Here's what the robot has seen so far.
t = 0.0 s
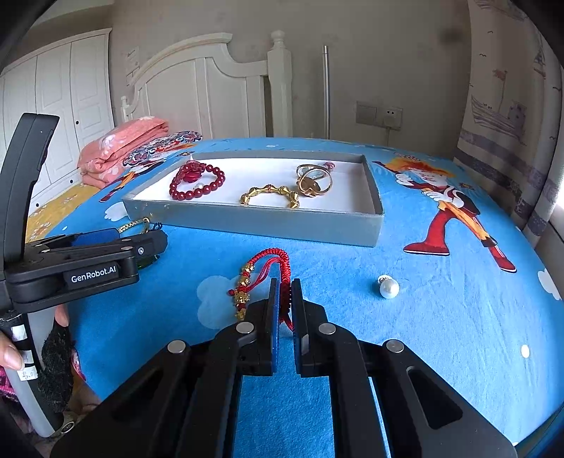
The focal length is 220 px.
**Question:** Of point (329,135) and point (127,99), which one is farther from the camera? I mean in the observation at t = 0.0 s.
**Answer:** point (127,99)

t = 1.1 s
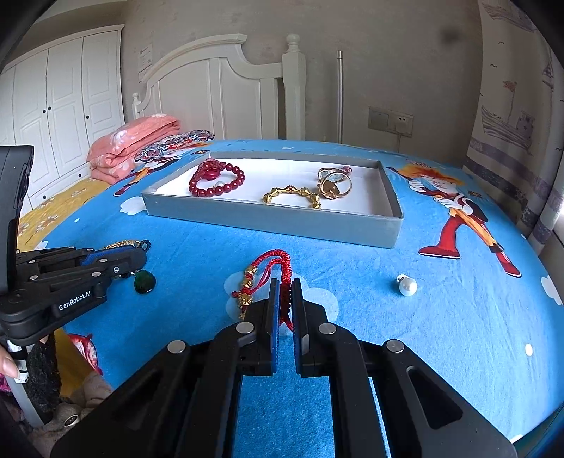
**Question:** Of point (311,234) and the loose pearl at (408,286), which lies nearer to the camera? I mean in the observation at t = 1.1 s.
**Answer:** the loose pearl at (408,286)

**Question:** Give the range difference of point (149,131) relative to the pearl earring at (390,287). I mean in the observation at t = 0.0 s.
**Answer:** approx. 34.7 inches

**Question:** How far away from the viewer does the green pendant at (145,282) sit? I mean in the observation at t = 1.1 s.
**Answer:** approx. 5.8 inches

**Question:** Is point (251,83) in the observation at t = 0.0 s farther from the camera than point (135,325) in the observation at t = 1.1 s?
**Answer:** yes

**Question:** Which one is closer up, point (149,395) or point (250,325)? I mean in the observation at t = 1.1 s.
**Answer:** point (149,395)

